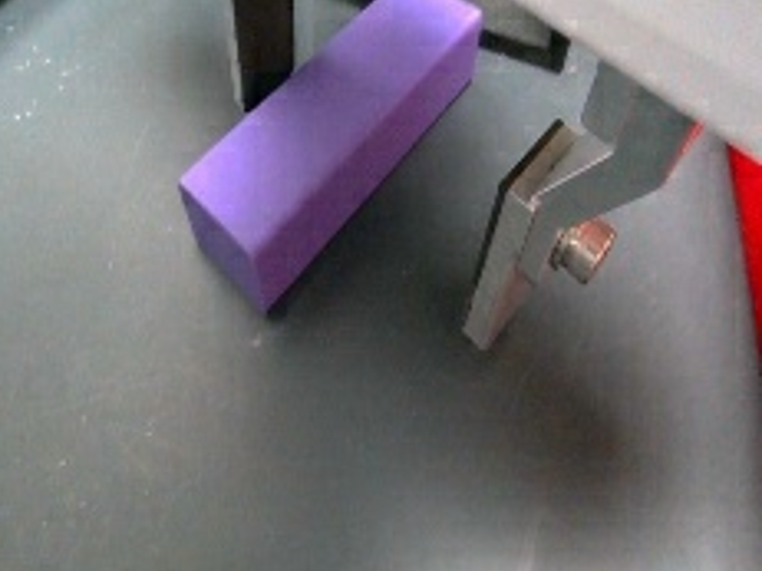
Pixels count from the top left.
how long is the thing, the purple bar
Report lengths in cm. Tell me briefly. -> At full length, the purple bar measures close to 10.2 centimetres.
